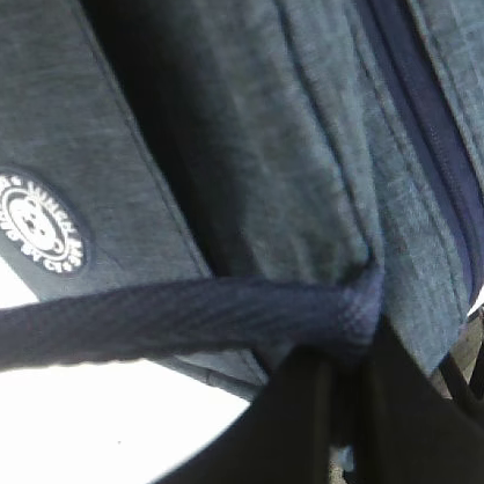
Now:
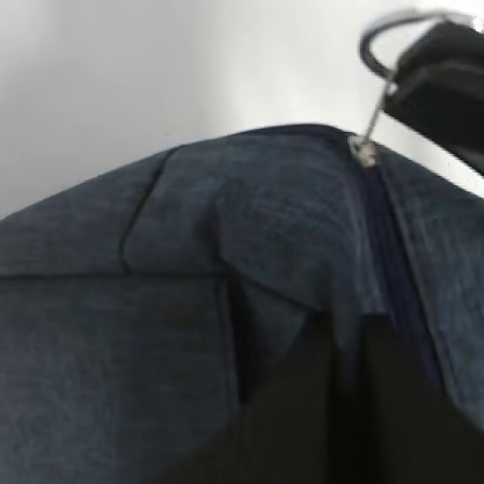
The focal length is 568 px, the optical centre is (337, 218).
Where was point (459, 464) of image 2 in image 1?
on the gripper
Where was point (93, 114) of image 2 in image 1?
out of view
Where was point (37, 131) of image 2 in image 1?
out of view
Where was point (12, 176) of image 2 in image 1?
out of view
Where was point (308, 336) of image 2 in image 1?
on the gripper
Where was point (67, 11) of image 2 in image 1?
out of view
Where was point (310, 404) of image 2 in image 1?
on the gripper
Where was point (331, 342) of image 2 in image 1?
on the gripper
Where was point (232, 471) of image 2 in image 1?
on the gripper
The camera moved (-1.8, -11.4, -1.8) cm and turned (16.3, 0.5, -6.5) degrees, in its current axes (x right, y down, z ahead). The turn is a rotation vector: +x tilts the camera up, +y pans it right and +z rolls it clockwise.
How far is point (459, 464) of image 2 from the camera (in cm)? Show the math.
Same point in image 1: it moves with the camera, so can't triangulate
Depth by eye ≈ 6.7 cm
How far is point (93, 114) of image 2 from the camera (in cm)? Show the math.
Same point in image 1: out of view, so can't triangulate
Depth by eye ≈ 25.4 cm
